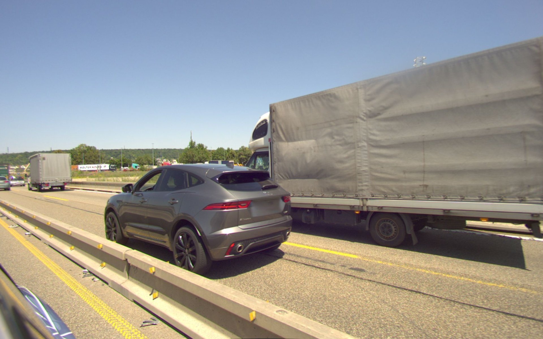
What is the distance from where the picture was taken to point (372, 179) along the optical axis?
17.7ft

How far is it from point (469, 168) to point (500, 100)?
3.40ft

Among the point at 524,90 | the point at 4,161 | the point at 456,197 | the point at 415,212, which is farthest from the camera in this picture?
the point at 4,161

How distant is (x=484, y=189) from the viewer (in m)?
4.30

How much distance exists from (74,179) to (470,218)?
1129 inches

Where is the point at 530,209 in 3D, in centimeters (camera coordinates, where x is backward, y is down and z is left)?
(-397, 56, -370)

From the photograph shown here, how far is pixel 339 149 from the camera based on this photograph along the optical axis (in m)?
5.78

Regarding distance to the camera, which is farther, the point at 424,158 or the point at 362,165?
the point at 362,165

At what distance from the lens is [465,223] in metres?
5.15

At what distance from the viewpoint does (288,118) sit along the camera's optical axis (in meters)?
6.89

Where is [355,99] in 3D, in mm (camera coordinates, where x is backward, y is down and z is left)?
(-5531, -1311, -1733)

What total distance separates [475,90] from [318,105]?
2.77 m

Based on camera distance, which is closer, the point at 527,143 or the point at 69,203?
the point at 527,143

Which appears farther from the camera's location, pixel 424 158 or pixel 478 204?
pixel 424 158

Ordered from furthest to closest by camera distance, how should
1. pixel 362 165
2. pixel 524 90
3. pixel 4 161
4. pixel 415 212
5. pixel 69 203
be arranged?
pixel 4 161
pixel 69 203
pixel 362 165
pixel 415 212
pixel 524 90

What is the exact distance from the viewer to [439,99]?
471cm

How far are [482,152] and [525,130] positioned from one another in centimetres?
56

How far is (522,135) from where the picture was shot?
4.02 metres

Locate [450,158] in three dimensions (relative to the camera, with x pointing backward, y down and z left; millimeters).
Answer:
(-4611, -160, -2999)

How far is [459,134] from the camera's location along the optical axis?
455cm

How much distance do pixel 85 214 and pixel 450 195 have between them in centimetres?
1146

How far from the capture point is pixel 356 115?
563 centimetres

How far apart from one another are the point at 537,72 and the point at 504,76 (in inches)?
14.0
